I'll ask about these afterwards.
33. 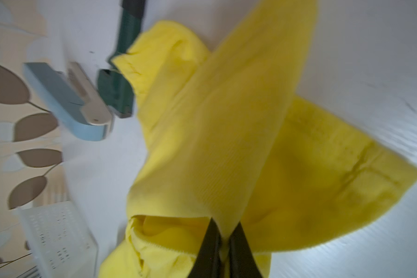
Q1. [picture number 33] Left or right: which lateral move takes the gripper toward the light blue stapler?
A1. left

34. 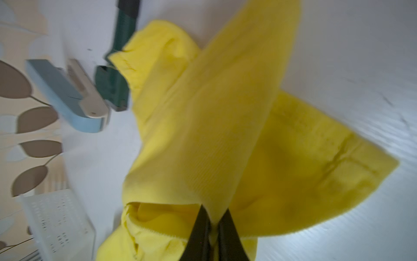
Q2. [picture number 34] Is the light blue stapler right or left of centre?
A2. left

